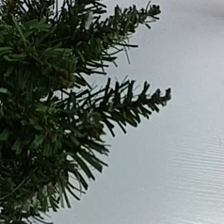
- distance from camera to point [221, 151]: 43.5 cm.
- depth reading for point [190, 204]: 39.9 cm.
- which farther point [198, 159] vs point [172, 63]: Point [172, 63].
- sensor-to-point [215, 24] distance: 55.0 cm.
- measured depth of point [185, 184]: 41.2 cm.
